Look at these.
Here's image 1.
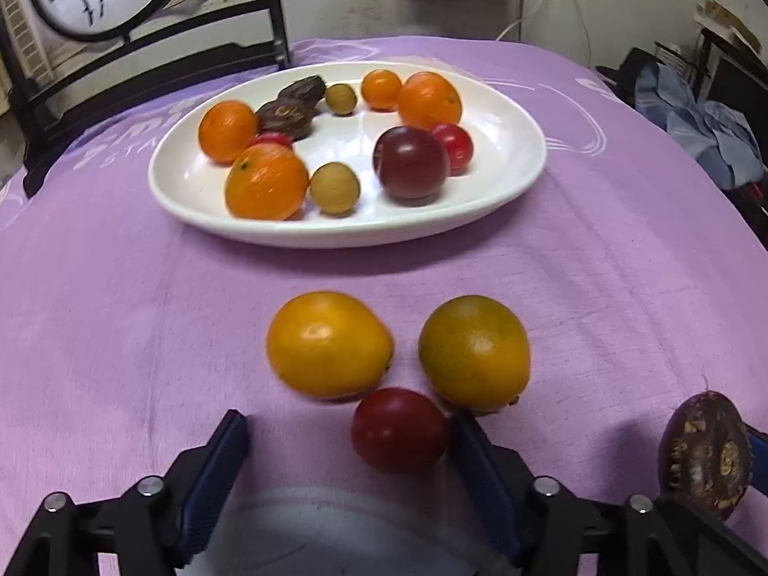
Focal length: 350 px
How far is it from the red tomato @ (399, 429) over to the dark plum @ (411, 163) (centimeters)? 12.1 cm.
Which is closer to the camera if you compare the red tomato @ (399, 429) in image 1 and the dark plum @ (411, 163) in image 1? The red tomato.
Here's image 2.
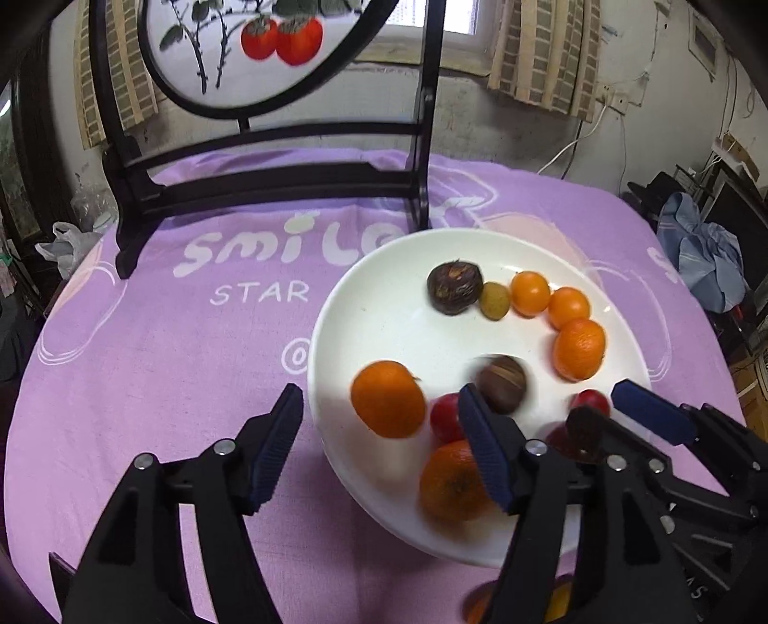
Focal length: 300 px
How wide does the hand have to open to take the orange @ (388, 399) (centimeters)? 3.8 cm.
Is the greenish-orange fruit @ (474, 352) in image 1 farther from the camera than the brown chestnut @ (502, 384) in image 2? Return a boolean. False
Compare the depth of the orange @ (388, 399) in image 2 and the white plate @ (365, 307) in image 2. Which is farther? The white plate.
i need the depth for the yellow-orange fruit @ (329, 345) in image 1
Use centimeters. 10.6 cm.
